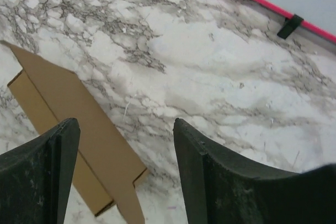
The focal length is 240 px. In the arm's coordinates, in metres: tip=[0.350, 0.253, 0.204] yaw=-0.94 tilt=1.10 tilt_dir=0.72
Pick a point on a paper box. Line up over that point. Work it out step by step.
Paper box: pixel (64, 102)
Where the gripper would land: (154, 136)
Gap right in the picture ≈ -0.082 m
Gap up in the picture ≈ 0.030 m
Picture right, in the arm's axes = (cos(yaw), sin(yaw)) = (cos(-0.94), sin(-0.94)) = (0.590, -0.808)
Picture up, in the arm's axes = (-sin(yaw), cos(yaw)) = (0.808, 0.590)
Move = gap right · picture right + gap up · picture up = -0.082 · (0.590, -0.808) + 0.030 · (0.808, 0.590) = (-0.024, 0.084) m
New position = tip + move = (0.350, 0.253) + (-0.024, 0.084) = (0.326, 0.337) m
Distance to move = √((-0.024)² + 0.084²) = 0.087 m
Lined up already (within 0.02 m)? 0.087 ≥ 0.02, so no
